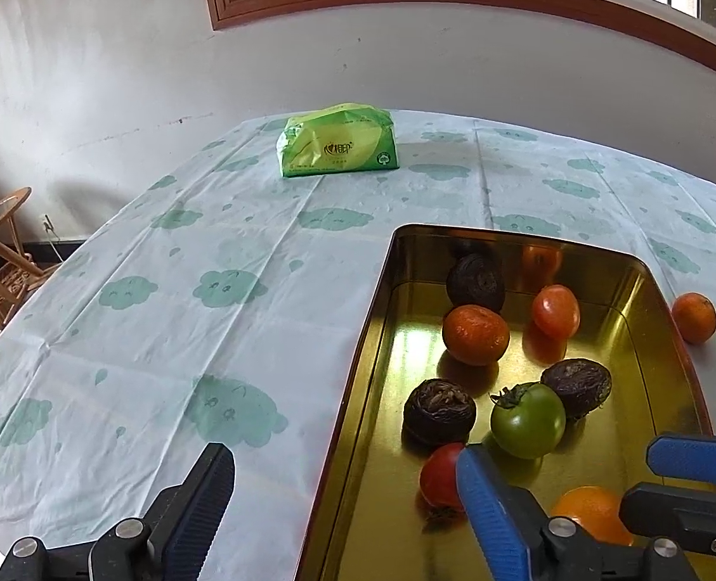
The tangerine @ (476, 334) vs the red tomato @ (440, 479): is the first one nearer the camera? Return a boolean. false
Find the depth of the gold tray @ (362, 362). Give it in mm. 170
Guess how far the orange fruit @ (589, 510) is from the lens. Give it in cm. 12.2
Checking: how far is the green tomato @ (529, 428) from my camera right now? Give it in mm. 156
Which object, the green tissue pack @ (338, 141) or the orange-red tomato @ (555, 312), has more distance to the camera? green tissue pack
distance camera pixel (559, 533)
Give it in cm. 6.4
